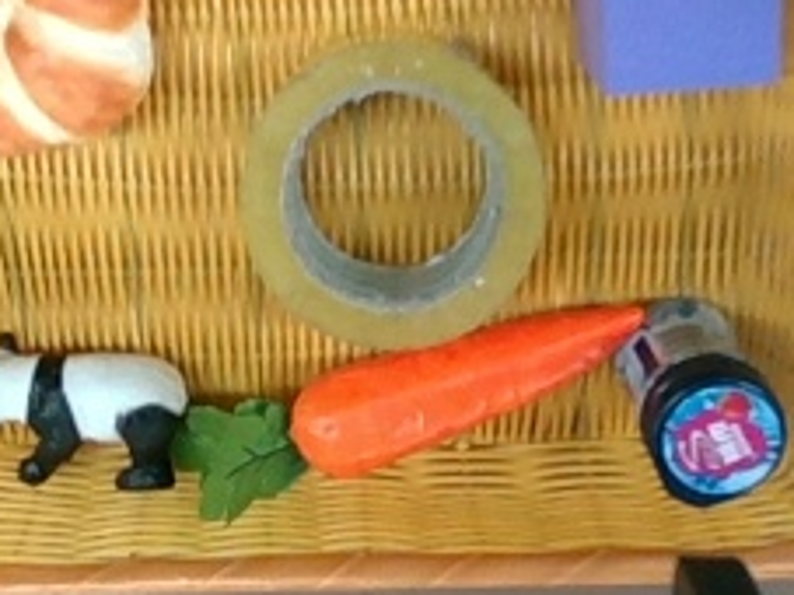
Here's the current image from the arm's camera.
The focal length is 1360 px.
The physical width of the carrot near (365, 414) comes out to 3 centimeters.
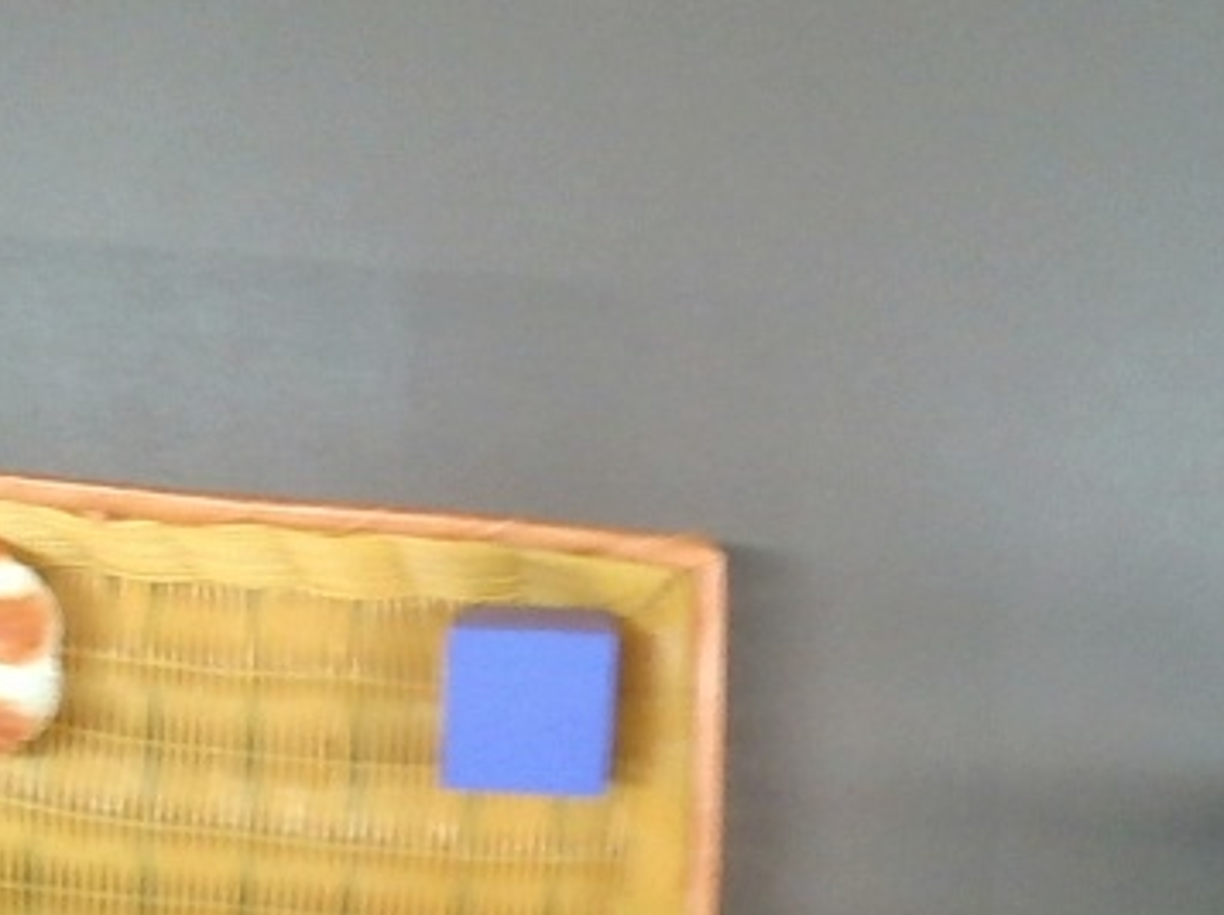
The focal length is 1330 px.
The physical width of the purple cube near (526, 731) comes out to 6 centimeters.
